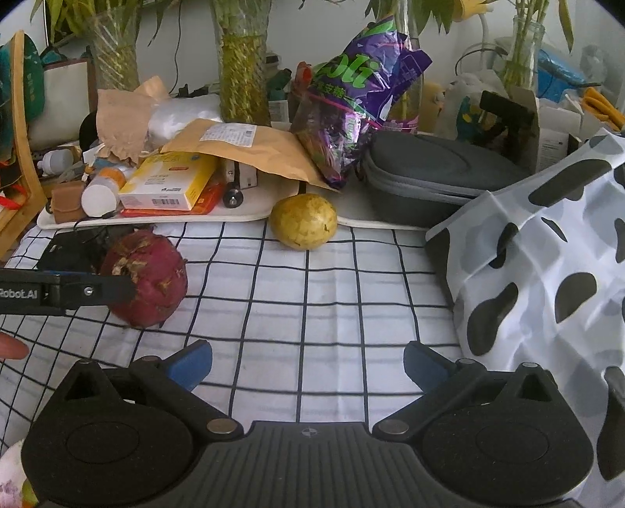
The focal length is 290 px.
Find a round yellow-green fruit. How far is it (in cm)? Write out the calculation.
Position in the image: (302, 221)
Edges: (272, 230), (336, 214)
Size in pixels = sqrt((336 - 272)^2 + (230 - 214)^2) = 66 px
Real size: about 6.2 cm
Distance = focal length * real size / size in pixels = 290 * 6.2 / 66 = 27.2 cm
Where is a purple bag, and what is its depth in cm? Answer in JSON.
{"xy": [350, 97], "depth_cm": 28.0}
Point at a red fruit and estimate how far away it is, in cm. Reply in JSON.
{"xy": [146, 256], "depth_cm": 19.2}
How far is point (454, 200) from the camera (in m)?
0.25
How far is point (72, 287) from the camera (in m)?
0.12
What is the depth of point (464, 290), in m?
0.22
